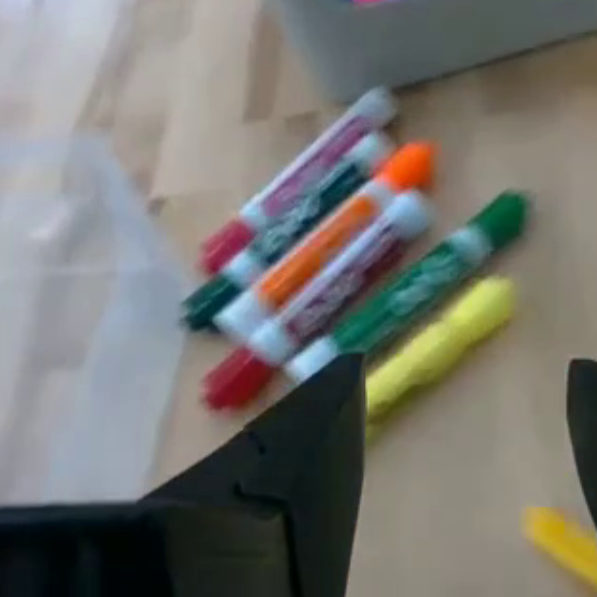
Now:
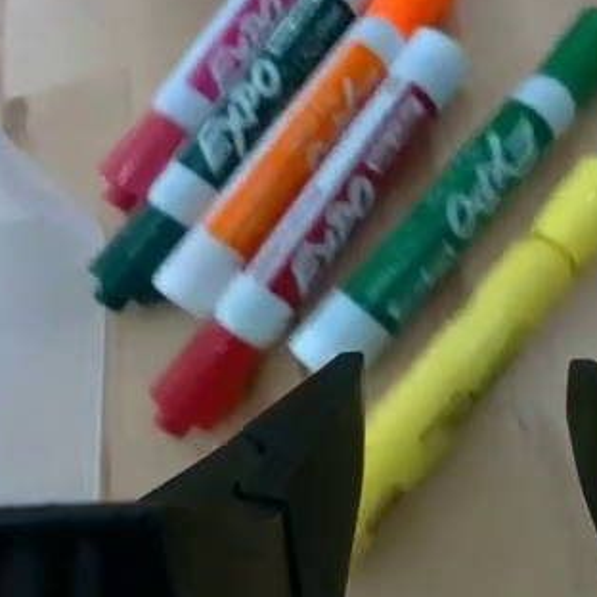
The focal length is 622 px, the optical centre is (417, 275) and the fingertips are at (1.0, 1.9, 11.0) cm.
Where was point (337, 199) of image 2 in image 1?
[334, 284]
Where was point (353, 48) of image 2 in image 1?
[362, 197]
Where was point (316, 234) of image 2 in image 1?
[318, 302]
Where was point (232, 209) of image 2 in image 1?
[273, 279]
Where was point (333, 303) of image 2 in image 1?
[321, 343]
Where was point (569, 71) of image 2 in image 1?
[485, 226]
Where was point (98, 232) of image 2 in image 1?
[191, 284]
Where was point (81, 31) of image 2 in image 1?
[206, 163]
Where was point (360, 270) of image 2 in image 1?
[339, 326]
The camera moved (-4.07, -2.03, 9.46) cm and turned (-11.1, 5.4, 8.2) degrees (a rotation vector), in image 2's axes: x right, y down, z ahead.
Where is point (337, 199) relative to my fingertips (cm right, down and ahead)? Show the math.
In image 1: (334, 284)
Lens distortion: small
With the camera's turn undone = (334, 284) rotated by (11.1, -5.4, -8.2) degrees = (265, 178)
Disparity in x = 265 - 337 = -72 px
Pixels from centre = 265 - 417 = -152 px
Depth = (focal length × move right - pixels from centre × move ahead) / disparity = (622 × (-4.07) - (-152) × 9.46) / (-72) = (-2531.54 - (-1437.92)) / (-72) = -1093.62 / (-72) = 15.2 cm
Right of the camera = (x - centre x) × depth / focal length = (337 - 417) × 15.2 / 622 = -2.0 cm
Down from the camera = (y - centre y) × depth / focal length = (199 - 275) × 15.2 / 622 = -1.9 cm
From the fingertips = (right, down, depth) - fingertips = (-2.0, -1.9, 15.2) - (1.0, 1.9, 11.0) = (-3.0, -3.8, 4.2) cm
Between the fingers? no
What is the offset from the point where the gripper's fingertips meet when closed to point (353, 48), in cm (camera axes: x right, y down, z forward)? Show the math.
In image 1: (362, 197)
Lens distortion: small
With the camera's turn undone = (362, 197) rotated by (11.1, -5.4, -8.2) degrees = (278, 82)
Disparity in x = 278 - 353 = -75 px
Pixels from centre = 278 - 417 = -139 px
Depth = (focal length × move right - pixels from centre × move ahead) / disparity = (622 × (-4.07) - (-139) × 9.46) / (-75) = (-2531.54 - (-1314.94)) / (-75) = -1216.6 / (-75) = 16.2 cm
Right of the camera = (x - centre x) × depth / focal length = (353 - 417) × 16.2 / 622 = -1.7 cm
Down from the camera = (y - centre y) × depth / focal length = (48 - 275) × 16.2 / 622 = -5.9 cm
From the fingertips = (right, down, depth) - fingertips = (-1.7, -5.9, 16.2) - (1.0, 1.9, 11.0) = (-2.7, -7.8, 5.2) cm
Between the fingers? no
